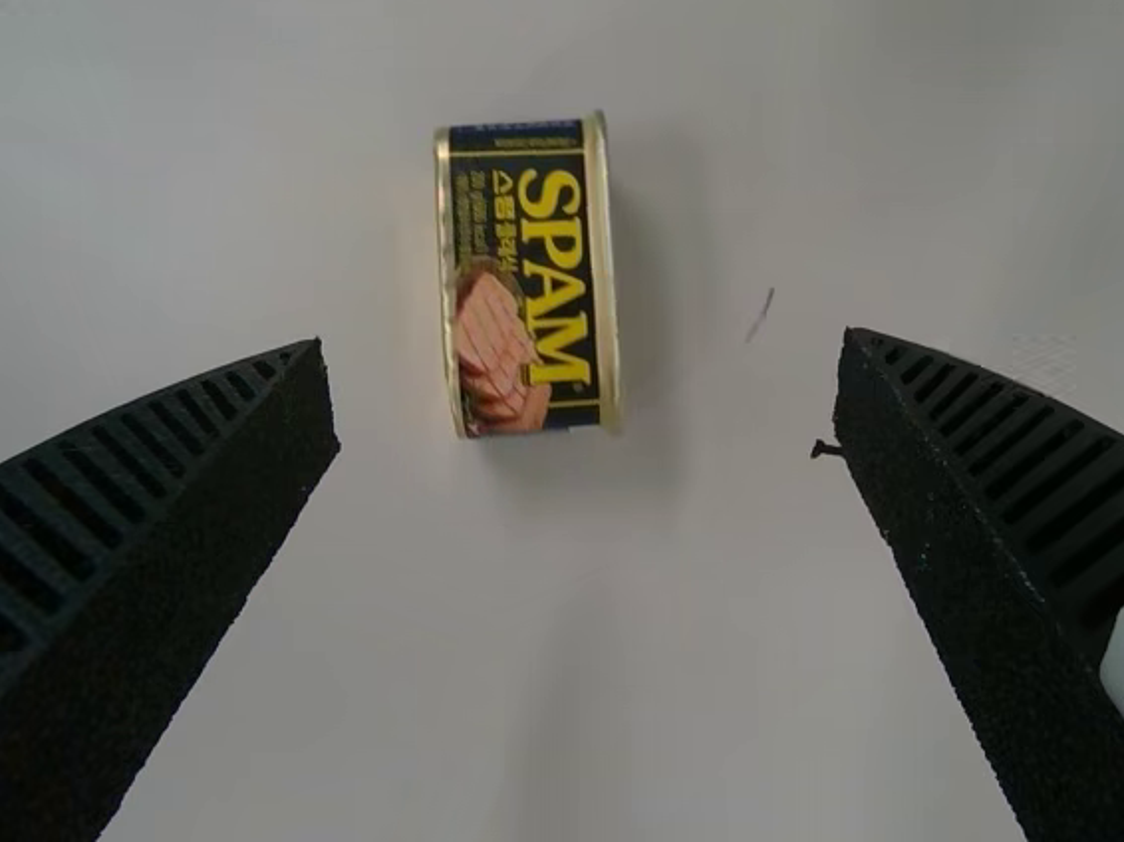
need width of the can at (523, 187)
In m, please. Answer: Approx. 0.050m.
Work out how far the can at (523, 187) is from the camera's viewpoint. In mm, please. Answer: Approx. 230mm.
